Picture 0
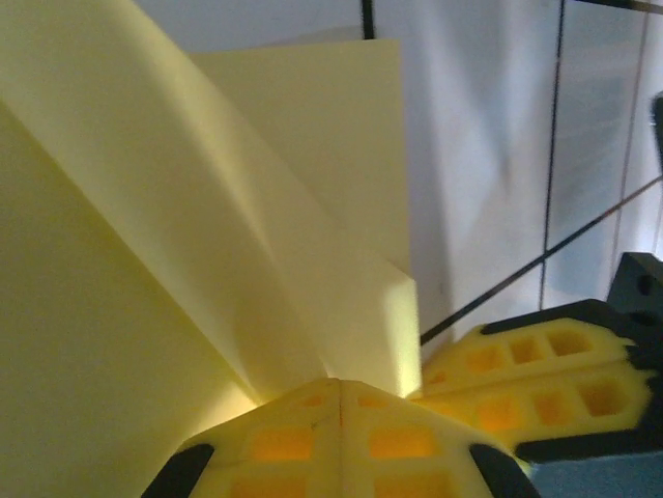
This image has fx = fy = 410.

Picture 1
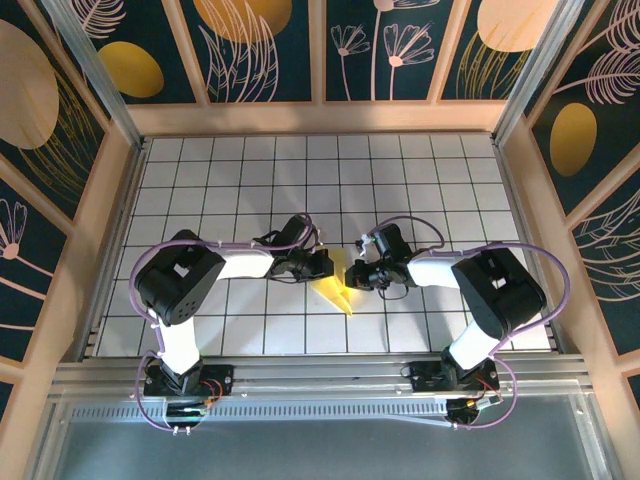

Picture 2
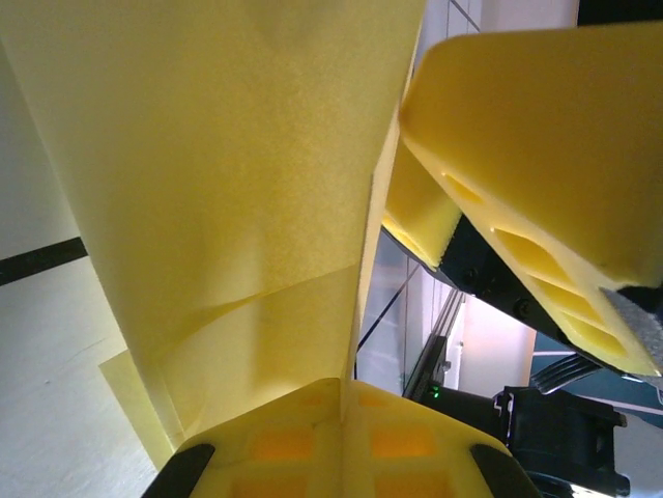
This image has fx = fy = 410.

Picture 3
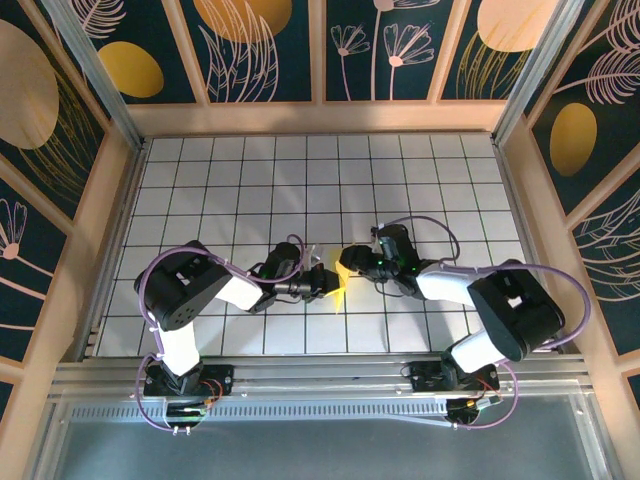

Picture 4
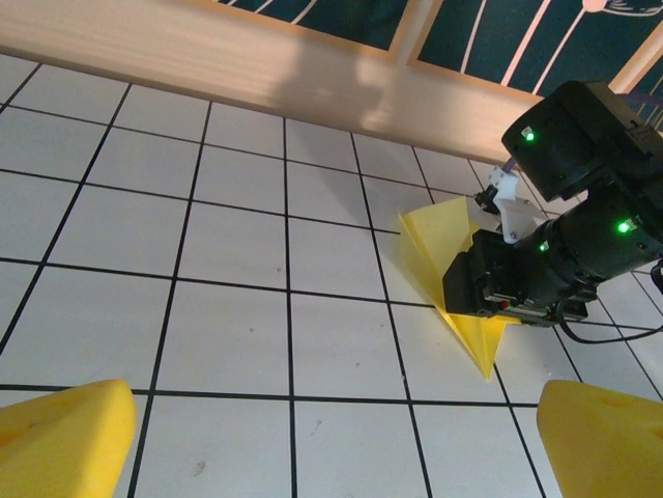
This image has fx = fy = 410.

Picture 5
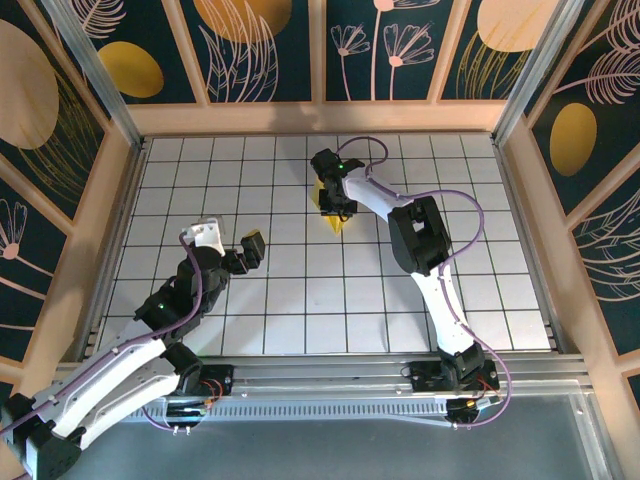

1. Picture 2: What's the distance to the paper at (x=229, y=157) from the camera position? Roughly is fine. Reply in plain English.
I'd say 81 mm.
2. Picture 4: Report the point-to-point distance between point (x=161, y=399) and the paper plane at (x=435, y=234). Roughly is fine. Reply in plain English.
My estimate is 312 mm.
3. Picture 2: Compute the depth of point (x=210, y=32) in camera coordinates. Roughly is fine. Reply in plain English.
The depth is 73 mm.
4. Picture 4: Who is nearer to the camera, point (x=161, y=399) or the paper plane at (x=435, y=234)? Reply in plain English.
Point (x=161, y=399) is closer.
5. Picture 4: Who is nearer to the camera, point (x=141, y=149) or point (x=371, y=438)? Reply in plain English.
Should be point (x=371, y=438).
